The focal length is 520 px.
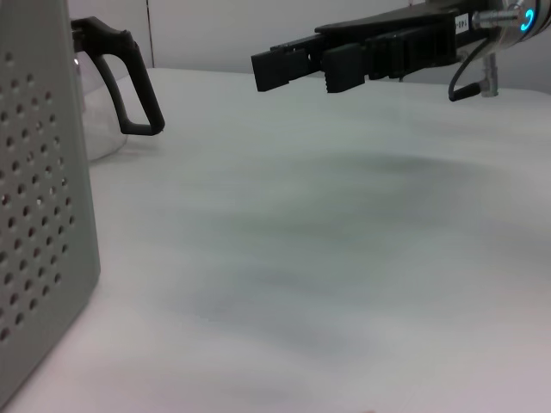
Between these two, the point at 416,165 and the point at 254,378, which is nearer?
the point at 254,378

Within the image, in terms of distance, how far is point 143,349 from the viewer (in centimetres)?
26.3

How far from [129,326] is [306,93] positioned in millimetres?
483

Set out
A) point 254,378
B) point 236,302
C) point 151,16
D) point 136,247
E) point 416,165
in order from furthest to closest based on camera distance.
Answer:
point 151,16, point 416,165, point 136,247, point 236,302, point 254,378

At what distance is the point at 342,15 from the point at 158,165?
442mm

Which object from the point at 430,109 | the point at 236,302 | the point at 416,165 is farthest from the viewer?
the point at 430,109

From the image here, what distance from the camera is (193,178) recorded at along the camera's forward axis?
449 mm

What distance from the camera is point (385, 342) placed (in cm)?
26.9

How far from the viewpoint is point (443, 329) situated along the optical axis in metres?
0.28

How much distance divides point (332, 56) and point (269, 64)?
46 millimetres

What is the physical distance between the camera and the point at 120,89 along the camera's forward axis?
69.0 centimetres

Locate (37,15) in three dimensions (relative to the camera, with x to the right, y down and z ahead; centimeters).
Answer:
(-9.4, -7.9, 21.5)

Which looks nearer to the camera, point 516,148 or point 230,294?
point 230,294

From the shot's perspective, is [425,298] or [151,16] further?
[151,16]

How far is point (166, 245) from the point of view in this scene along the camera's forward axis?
351 millimetres

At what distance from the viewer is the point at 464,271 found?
0.33 metres

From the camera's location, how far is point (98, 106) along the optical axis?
610 mm

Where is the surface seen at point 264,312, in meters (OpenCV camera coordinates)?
(-0.003, 0.057, 0.289)

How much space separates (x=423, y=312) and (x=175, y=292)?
14.0 cm

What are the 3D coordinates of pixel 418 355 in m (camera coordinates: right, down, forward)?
(0.074, 0.072, 0.261)

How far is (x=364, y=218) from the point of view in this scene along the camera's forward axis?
0.39m

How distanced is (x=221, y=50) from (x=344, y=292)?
609 millimetres
